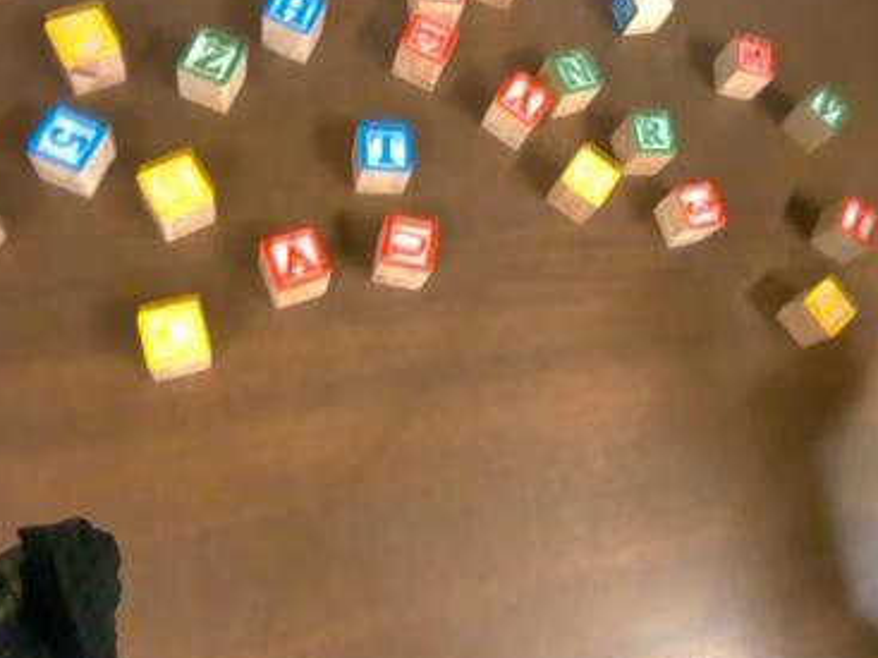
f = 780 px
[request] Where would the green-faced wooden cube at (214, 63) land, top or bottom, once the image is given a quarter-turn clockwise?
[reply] top
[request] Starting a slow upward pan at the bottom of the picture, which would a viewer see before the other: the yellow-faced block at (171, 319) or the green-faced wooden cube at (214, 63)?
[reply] the yellow-faced block
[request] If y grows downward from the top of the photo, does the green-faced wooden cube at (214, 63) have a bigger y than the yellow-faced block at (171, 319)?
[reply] no
